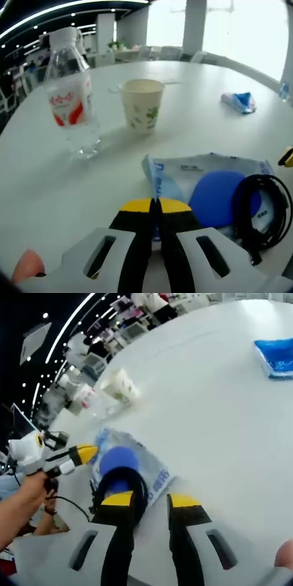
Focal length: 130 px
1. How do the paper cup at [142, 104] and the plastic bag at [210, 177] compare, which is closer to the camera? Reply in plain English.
The plastic bag sits closer.
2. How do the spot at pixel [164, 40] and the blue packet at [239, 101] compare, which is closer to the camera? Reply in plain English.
The blue packet at [239, 101] sits closer.
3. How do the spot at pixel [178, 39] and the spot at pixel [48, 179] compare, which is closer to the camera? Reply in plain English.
The spot at pixel [48, 179] sits closer.
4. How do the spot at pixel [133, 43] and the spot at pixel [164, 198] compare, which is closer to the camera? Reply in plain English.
The spot at pixel [164, 198] sits closer.
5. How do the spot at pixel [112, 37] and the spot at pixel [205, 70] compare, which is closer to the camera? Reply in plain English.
The spot at pixel [205, 70] sits closer.
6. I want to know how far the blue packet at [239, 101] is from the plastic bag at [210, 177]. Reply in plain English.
30.9 centimetres
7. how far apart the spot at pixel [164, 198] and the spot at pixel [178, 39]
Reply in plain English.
It comes to 367.6 centimetres.
